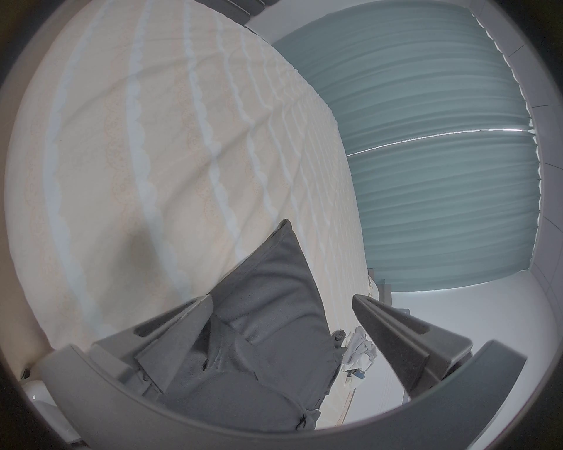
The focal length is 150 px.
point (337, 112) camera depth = 46.8 inches
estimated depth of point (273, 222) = 9.0 inches
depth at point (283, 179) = 10.5 inches
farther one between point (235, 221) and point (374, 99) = Point (374, 99)
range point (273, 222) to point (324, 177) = 12.9 inches
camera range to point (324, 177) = 18.8 inches
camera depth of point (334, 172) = 24.0 inches
